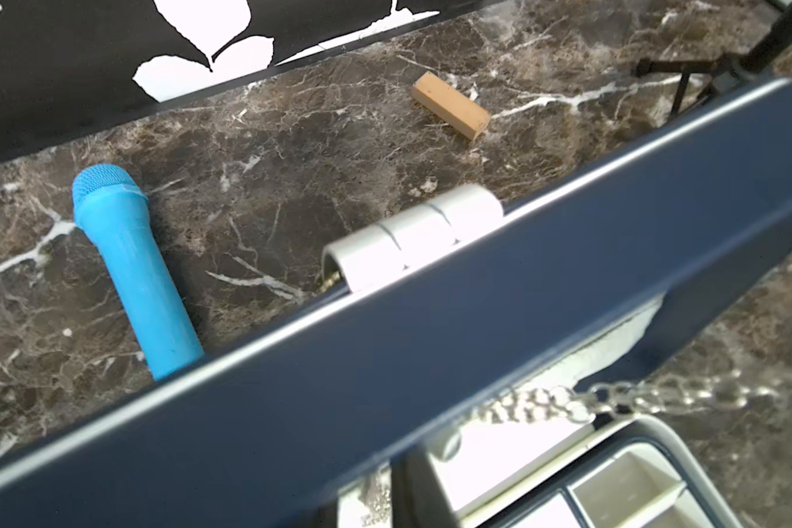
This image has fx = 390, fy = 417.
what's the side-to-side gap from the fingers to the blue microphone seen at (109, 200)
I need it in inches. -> 7.2 in to the left
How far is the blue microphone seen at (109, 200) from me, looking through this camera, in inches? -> about 11.2 in
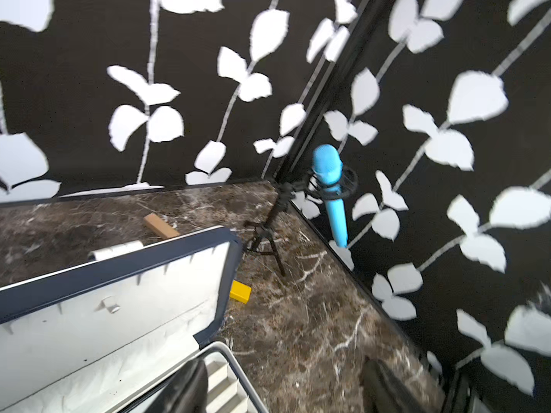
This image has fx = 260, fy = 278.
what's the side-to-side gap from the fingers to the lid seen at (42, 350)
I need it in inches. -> 7.4 in to the left
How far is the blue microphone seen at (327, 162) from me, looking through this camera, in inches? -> about 16.9 in
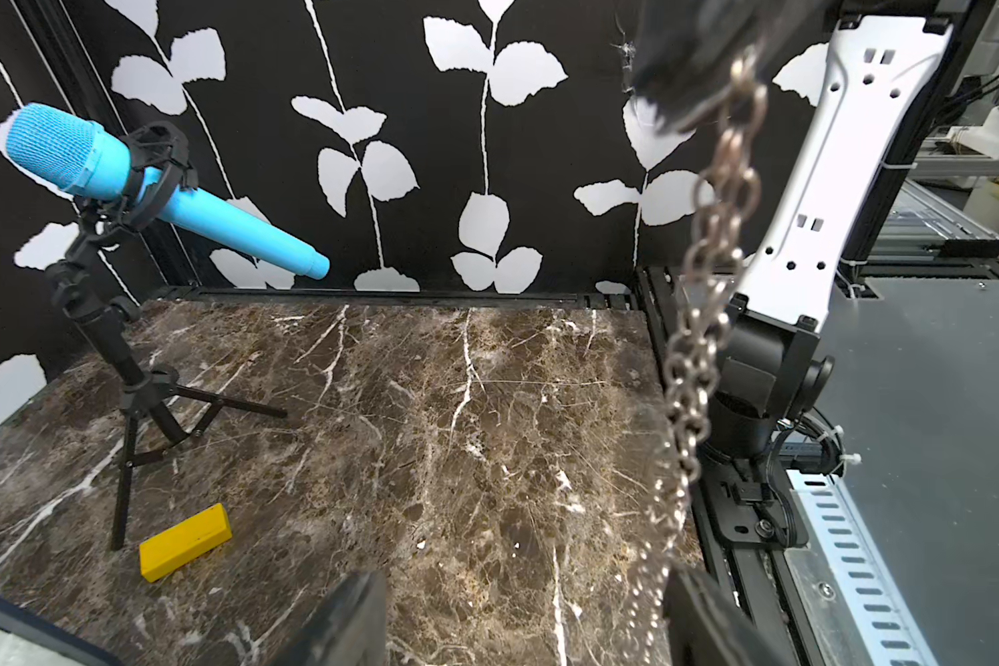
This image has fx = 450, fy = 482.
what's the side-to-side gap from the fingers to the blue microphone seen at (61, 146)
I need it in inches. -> 11.5 in to the left
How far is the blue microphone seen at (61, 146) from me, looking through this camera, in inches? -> about 11.1 in
